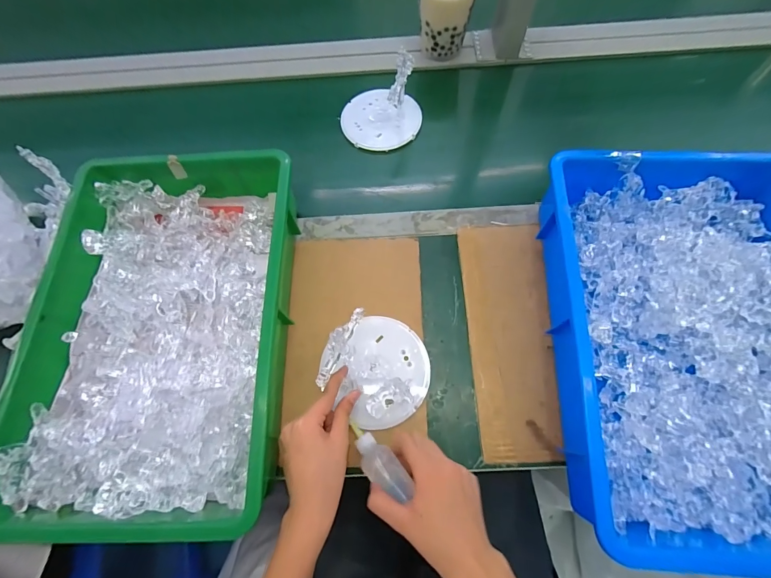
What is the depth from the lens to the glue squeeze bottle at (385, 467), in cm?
36.1
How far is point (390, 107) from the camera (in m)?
0.503
